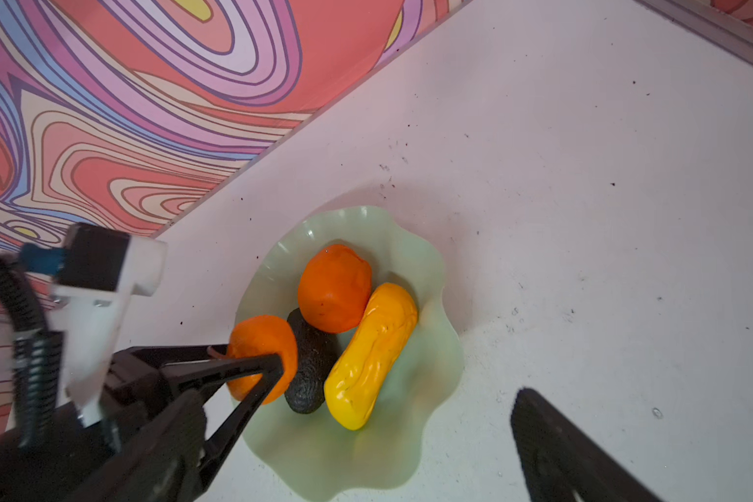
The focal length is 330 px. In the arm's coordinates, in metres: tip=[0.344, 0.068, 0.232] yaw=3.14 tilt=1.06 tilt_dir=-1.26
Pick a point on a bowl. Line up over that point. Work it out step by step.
Bowl: pixel (325, 459)
Going straight down, the gripper lands at: (483, 414)
Gap right in the picture ~ -0.123 m
Gap up in the picture ~ -0.029 m
Picture right, in the arm's axes = (cos(yaw), sin(yaw)) = (cos(3.14), sin(3.14)) = (-1.000, 0.002)
Picture up, in the arm's axes = (-sin(yaw), cos(yaw)) = (-0.002, -1.000)
Move = gap right * picture right + gap up * picture up = -0.123 * (-1.000, 0.002) + (-0.029) * (-0.002, -1.000) = (0.123, 0.029) m
Target = tip + move = (0.344, 0.068) + (0.123, 0.029) = (0.467, 0.097) m
Length of the move = sqrt(0.123**2 + 0.029**2) = 0.126 m
Lined up already (within 0.02 m)? 0.126 >= 0.02, so no
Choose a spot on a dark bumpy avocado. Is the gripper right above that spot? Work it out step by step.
Dark bumpy avocado: pixel (318, 347)
Going straight down, the gripper lands at: (483, 414)
Gap right in the picture ~ -0.132 m
Gap up in the picture ~ 0.053 m
Picture right, in the arm's axes = (cos(yaw), sin(yaw)) = (cos(3.14), sin(3.14)) = (-1.000, 0.002)
Picture up, in the arm's axes = (-sin(yaw), cos(yaw)) = (-0.002, -1.000)
Move = gap right * picture right + gap up * picture up = -0.132 * (-1.000, 0.002) + 0.053 * (-0.002, -1.000) = (0.132, -0.053) m
Target = tip + move = (0.344, 0.068) + (0.132, -0.053) = (0.476, 0.015) m
Length of the move = sqrt(0.132**2 + (-0.053)**2) = 0.142 m
Lined up (within 0.02 m)? 0.142 >= 0.02, so no
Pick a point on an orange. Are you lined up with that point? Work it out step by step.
Orange: pixel (334, 287)
Going straight down, the gripper lands at: (483, 414)
Gap right in the picture ~ -0.096 m
Gap up in the picture ~ 0.092 m
Picture right, in the arm's axes = (cos(yaw), sin(yaw)) = (cos(3.14), sin(3.14)) = (-1.000, 0.002)
Picture up, in the arm's axes = (-sin(yaw), cos(yaw)) = (-0.002, -1.000)
Move = gap right * picture right + gap up * picture up = -0.096 * (-1.000, 0.002) + 0.092 * (-0.002, -1.000) = (0.096, -0.092) m
Target = tip + move = (0.344, 0.068) + (0.096, -0.092) = (0.440, -0.024) m
Length of the move = sqrt(0.096**2 + (-0.092)**2) = 0.133 m
Lined up (within 0.02 m)? 0.133 >= 0.02, so no
